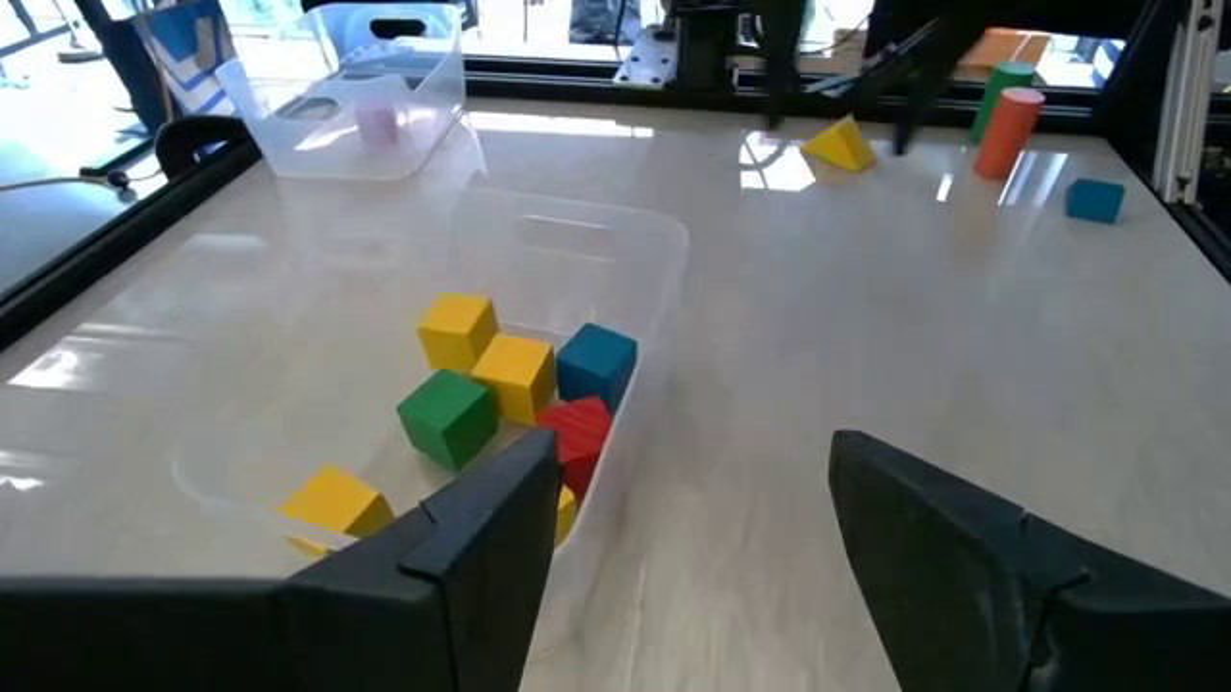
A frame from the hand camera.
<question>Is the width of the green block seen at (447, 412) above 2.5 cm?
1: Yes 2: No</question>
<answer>1</answer>
